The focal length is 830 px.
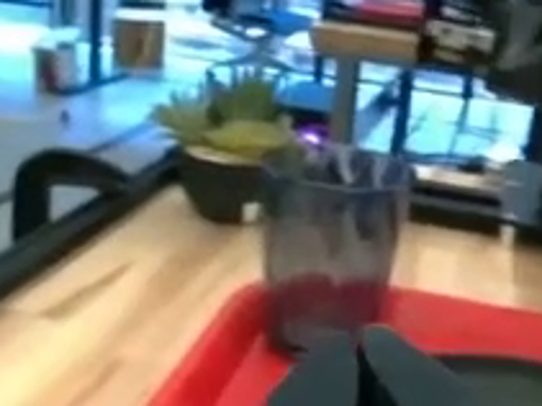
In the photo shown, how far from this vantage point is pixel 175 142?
0.771 m

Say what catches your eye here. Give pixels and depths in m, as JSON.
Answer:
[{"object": "cup", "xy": [337, 250], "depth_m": 0.443}]

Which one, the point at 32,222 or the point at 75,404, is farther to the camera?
the point at 32,222

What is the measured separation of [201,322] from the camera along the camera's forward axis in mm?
522

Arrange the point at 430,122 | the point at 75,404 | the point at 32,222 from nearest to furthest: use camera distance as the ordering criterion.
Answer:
the point at 75,404
the point at 32,222
the point at 430,122

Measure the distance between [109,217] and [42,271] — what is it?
3.95 inches

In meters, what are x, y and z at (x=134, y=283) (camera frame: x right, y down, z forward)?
(-0.093, 0.055, 0.565)

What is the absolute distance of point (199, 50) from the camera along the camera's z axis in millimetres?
4004

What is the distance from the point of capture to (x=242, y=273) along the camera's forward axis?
1.971ft

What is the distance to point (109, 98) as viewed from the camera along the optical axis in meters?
4.048

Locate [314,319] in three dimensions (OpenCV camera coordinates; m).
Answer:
(0.024, 0.064, 0.458)

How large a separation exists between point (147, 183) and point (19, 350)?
0.879 ft

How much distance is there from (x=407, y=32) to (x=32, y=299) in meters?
1.564

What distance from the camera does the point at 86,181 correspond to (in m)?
0.676

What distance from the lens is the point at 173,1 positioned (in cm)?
398.4

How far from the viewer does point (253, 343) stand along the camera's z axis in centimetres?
48.9

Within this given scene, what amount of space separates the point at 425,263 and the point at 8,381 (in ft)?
1.110

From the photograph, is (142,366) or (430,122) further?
(430,122)
